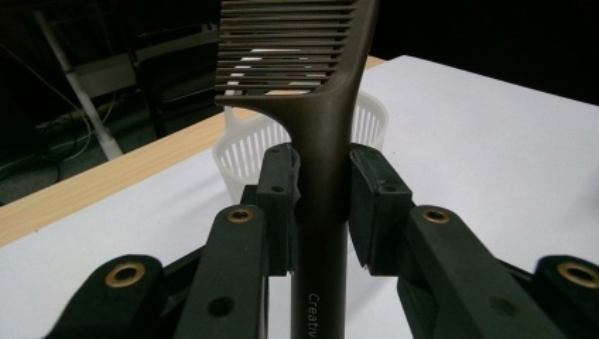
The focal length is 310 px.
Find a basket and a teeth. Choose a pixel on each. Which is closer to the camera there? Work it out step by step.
Basket: at (252, 134), depth ~ 24.8 cm
Teeth: at (283, 37), depth ~ 10.0 cm
Compare the depths: 10.0 < 24.8
Answer: teeth
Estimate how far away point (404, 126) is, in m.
0.393
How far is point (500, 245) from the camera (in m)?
0.252
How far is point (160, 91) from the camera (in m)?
1.027
